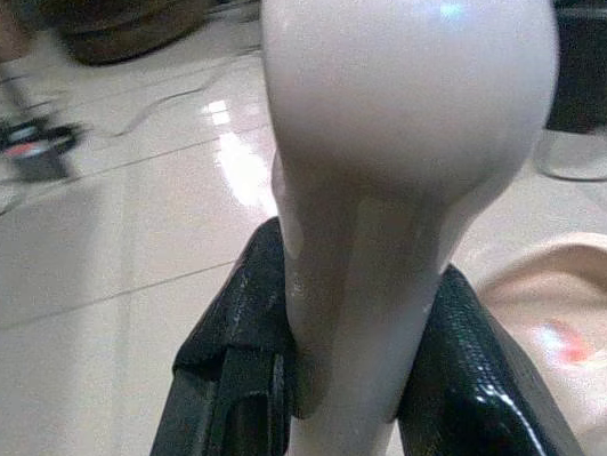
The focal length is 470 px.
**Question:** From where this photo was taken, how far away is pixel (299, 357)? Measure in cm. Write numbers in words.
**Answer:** Seven centimetres.

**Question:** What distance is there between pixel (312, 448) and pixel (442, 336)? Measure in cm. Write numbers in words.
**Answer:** Four centimetres.

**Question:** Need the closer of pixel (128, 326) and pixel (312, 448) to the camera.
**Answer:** Pixel (312, 448).

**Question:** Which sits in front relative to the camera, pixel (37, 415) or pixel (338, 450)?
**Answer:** Pixel (338, 450).

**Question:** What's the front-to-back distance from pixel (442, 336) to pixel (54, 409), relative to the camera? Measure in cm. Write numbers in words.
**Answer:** Seventy-six centimetres.

